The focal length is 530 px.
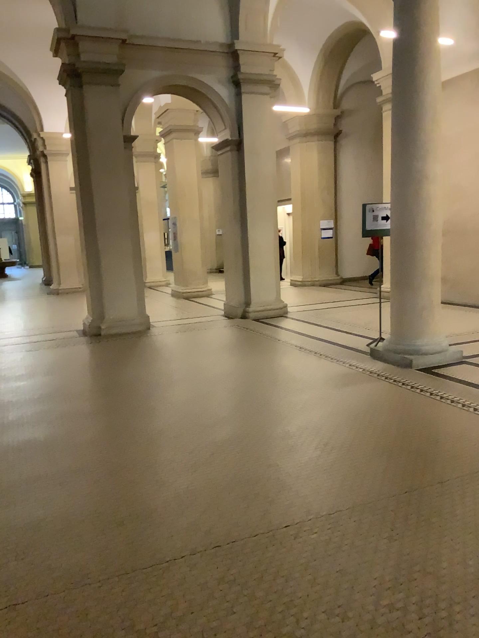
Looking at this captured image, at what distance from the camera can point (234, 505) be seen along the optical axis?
299 cm

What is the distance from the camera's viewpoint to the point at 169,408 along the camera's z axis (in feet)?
15.3

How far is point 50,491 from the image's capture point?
3295 mm

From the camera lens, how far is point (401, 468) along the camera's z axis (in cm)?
335

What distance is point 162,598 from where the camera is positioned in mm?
2262

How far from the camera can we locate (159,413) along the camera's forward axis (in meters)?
4.55

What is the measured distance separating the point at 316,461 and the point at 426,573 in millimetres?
1231

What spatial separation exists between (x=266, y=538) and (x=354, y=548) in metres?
0.43

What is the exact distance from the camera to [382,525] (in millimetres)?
2721

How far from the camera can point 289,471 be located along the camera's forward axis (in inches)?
134

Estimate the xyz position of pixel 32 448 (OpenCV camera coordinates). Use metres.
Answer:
(-1.53, 1.02, 3.95)

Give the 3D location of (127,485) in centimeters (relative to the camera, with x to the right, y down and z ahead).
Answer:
(-69, 108, 330)

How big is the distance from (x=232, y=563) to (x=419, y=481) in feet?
4.35

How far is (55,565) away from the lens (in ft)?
8.31

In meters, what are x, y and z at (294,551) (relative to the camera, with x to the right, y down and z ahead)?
(0.27, 1.15, 2.55)
